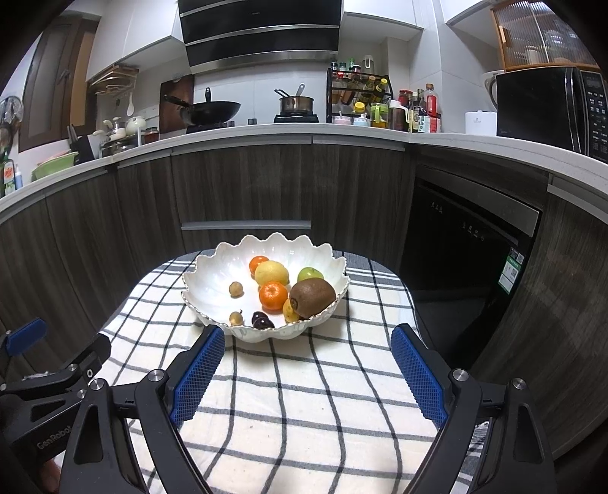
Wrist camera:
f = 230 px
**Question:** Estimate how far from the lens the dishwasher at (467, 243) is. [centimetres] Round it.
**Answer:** 50 cm

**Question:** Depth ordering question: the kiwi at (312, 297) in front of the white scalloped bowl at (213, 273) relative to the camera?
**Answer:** yes

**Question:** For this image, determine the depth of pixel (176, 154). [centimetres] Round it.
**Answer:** 79 cm

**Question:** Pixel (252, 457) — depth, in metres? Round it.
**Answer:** 0.18 m

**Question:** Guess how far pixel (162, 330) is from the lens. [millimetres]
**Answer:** 333 mm

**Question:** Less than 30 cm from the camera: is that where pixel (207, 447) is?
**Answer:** yes

